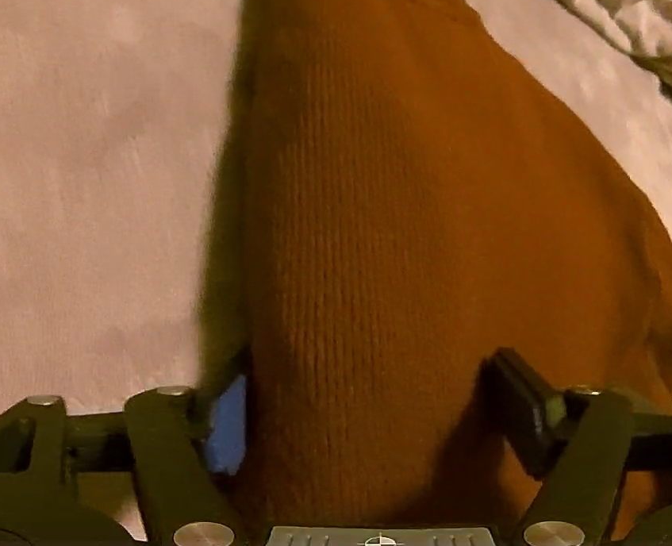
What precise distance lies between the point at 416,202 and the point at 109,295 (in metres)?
0.086

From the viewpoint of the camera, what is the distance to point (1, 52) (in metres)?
0.146

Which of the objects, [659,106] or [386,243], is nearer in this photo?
[386,243]

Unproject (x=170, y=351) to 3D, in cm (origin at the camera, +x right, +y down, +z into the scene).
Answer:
(-4.5, 2.1, 15.5)

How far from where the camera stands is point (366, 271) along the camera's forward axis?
14.6cm

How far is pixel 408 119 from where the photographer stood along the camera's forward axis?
0.552ft

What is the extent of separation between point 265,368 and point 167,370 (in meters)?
0.035

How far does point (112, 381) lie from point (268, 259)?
2.01 inches

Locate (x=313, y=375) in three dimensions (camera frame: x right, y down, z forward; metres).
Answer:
(-0.005, 0.023, 0.131)

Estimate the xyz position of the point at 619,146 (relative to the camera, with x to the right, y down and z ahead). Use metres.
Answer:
(0.215, -0.094, 0.407)

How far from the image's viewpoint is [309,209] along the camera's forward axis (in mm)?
149

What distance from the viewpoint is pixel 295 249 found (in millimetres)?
142

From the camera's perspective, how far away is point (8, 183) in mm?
139

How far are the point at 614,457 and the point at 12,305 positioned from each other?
5.24 inches

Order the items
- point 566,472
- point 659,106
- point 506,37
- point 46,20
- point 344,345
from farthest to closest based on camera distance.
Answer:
1. point 659,106
2. point 506,37
3. point 46,20
4. point 344,345
5. point 566,472

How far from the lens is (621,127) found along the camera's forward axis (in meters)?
0.428

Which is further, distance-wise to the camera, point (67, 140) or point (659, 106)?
point (659, 106)

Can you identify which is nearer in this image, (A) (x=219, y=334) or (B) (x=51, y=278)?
(B) (x=51, y=278)

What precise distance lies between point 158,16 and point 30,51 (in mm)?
50

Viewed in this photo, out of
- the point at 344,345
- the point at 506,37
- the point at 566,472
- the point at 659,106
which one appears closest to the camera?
the point at 566,472

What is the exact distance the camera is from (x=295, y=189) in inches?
5.94

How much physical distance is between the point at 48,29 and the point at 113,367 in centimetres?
10.4

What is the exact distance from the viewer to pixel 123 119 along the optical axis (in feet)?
0.548
